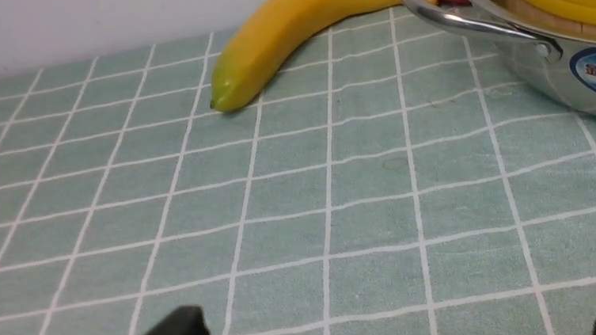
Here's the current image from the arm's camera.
Query: does the surface at 356,286 sit closer to the lens than the surface at 59,106 does
(1) No (2) Yes
Result: 2
Query: What distance separates the surface at 505,26 from the camera?
(1) 68.9 centimeters (2) 32.7 centimeters (3) 15.5 centimeters (4) 7.4 centimeters
Result: 2
Query: Estimate how far from the lens the surface at 552,329 is.
(1) 52.2 centimeters (2) 100.3 centimeters (3) 27.2 centimeters
Result: 3
Query: How far is the surface at 339,85 from where the picture was taken?
(1) 11.6 centimeters (2) 91.2 centimeters (3) 45.9 centimeters (4) 23.1 centimeters
Result: 3
Query: how far the surface at 552,329 from the surface at 480,254
(1) 9.3 centimeters (2) 1.5 centimeters (3) 5.1 centimeters (4) 2.8 centimeters
Result: 3
Query: How far does the surface at 480,254 lie from the point of view of this shot?
(1) 31.3 centimeters (2) 61.0 centimeters
Result: 1
